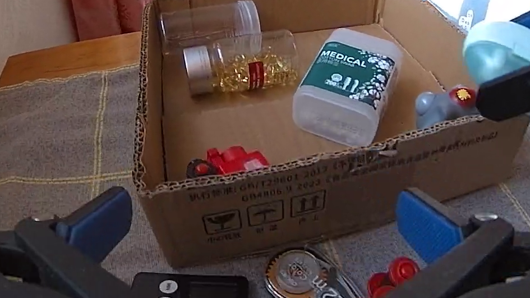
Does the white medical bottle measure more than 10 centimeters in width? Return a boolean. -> false
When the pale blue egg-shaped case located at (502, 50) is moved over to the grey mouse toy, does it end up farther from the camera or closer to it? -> farther
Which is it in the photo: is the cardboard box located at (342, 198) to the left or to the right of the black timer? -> right
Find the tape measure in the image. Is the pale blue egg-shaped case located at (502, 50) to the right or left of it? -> right
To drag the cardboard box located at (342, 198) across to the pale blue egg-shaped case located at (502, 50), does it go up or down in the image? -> up
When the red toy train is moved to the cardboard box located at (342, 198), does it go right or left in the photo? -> right
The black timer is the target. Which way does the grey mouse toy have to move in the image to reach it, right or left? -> left
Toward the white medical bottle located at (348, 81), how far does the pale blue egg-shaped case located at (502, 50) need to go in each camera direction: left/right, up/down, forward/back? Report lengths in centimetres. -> left by 4.3 centimeters, then down by 1.0 centimeters, then forward by 13.5 centimeters
